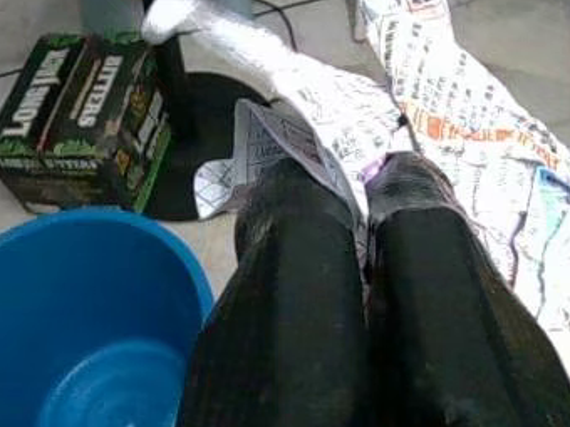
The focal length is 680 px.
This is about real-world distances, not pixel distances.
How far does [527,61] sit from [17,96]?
0.801 metres

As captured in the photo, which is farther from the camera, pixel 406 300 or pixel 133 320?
pixel 133 320

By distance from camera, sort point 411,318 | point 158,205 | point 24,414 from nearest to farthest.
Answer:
point 411,318, point 24,414, point 158,205

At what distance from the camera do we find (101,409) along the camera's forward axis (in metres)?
0.823

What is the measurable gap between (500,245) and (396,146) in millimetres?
26

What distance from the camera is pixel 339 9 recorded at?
1.196 m

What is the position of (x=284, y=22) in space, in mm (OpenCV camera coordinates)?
(-2, -344, 1181)

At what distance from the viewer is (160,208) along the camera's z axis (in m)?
0.956

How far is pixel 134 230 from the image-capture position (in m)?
0.692

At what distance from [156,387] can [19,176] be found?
0.331 metres

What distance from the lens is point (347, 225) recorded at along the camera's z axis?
0.241 ft

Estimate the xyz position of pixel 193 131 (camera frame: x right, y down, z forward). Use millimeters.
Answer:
(-137, -123, 998)

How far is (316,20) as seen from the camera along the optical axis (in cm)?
117.8

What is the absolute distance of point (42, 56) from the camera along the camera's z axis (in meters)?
0.947

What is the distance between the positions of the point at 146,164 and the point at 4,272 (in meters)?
0.295

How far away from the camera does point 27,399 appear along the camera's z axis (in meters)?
0.781

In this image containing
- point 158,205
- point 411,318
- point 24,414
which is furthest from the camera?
point 158,205

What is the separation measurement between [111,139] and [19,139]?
125mm

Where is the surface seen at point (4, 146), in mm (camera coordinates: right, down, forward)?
(-363, -87, 863)

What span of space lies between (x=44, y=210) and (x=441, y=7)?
90.7 centimetres

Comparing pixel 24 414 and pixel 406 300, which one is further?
pixel 24 414

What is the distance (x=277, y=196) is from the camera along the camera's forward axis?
0.247ft

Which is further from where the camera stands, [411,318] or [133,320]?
[133,320]
